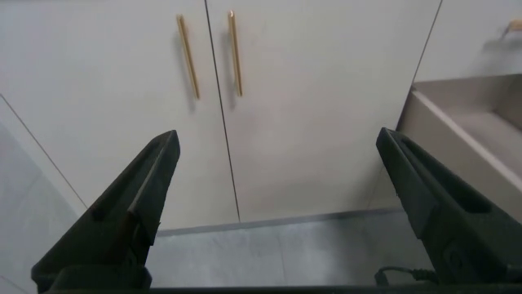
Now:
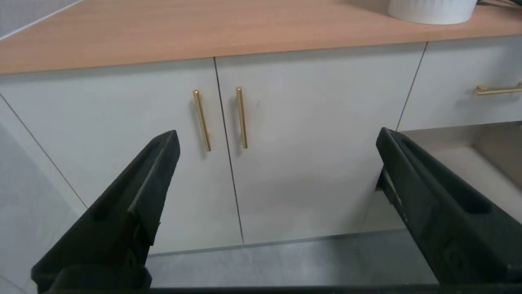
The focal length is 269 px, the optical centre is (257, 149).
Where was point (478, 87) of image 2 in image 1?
[511, 25]
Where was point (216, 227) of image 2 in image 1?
[209, 201]
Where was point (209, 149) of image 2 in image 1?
[197, 97]
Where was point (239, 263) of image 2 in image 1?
[235, 245]
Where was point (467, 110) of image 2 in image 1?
[496, 56]
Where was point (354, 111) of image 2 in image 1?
[366, 53]
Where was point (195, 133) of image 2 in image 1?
[181, 77]
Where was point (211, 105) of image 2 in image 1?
[199, 39]
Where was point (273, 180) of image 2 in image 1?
[272, 143]
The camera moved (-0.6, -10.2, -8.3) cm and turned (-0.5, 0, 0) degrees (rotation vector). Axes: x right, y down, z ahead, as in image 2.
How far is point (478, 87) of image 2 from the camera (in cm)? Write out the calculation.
In image 1: (511, 25)
Lens distortion: small
Without the rotation = (511, 25) rotated by (0.5, 0, 0) degrees = (512, 22)
Shift in y = 22 - 87 = -65 px
Pixels from centre = 22 - 149 = -127 px
Depth = (focal length * move down - pixels from centre * move ahead) / shift = (269 * (-10.2) - (-127) * (-8.3)) / (-65) = (-2743.8 - 1054.1) / (-65) = -3797.9 / (-65) = 58.4 cm
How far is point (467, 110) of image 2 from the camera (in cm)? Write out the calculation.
In image 1: (496, 56)
Lens distortion: small
Without the rotation = (496, 56) rotated by (0.5, 0, 0) degrees = (497, 53)
Shift in y = 53 - 110 = -57 px
Pixels from centre = 53 - 149 = -96 px
Depth = (focal length * move down - pixels from centre * move ahead) / shift = (269 * (-10.2) - (-96) * (-8.3)) / (-57) = (-2743.8 - 796.8) / (-57) = -3540.6 / (-57) = 62.1 cm
